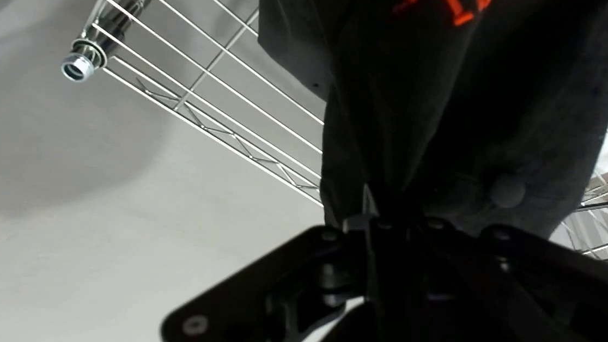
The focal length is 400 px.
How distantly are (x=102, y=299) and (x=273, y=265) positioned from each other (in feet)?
1.761

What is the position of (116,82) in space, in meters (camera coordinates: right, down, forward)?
(-0.340, -0.161, 0.741)

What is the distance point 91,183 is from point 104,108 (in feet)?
0.491

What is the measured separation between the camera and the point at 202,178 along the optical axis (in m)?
0.725

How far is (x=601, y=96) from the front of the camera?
16.9cm

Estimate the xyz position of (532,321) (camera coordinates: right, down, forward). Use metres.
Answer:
(0.044, 0.029, 0.076)

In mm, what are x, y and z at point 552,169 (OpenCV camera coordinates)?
(114, -1, 180)

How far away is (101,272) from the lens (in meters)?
0.566

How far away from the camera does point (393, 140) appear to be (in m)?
0.153

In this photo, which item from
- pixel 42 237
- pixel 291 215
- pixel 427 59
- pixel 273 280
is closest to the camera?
pixel 273 280

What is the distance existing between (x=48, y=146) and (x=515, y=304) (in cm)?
68.8

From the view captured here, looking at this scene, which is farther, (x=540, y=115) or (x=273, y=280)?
(x=540, y=115)

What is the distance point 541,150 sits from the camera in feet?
0.582

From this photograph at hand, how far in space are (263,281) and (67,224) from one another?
1.890 ft

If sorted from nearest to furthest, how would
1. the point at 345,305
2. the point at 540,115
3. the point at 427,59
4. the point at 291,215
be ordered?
the point at 345,305 < the point at 427,59 < the point at 540,115 < the point at 291,215

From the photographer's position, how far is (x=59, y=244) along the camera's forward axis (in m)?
0.557

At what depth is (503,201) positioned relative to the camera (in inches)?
6.96

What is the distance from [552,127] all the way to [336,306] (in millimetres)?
129

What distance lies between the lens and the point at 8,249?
52.4 centimetres

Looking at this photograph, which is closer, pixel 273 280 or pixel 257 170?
pixel 273 280

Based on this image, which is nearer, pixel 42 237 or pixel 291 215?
pixel 42 237

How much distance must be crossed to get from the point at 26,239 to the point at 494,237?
0.602m

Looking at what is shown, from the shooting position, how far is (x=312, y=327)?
116 millimetres
